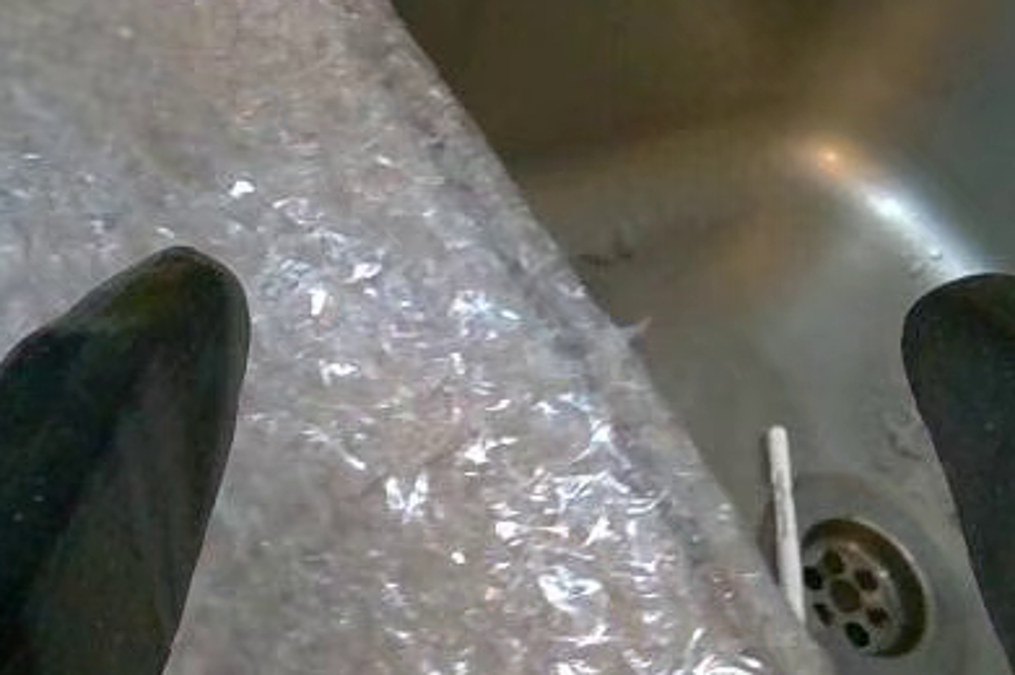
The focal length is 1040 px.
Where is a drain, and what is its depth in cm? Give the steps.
Location: (863, 590)
Edge pixels: (865, 525), (865, 655)
Size in the image = 655 − 525 = 130 px
Real size ≈ 4.6 cm
Depth = focal length × real size / size in the image = 1040 × 4.6 / 130 = 36.8 cm
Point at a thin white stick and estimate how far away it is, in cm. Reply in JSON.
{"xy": [787, 551], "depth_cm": 35.8}
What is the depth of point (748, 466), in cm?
38.0
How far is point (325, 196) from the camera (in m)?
0.160
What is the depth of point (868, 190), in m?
0.457
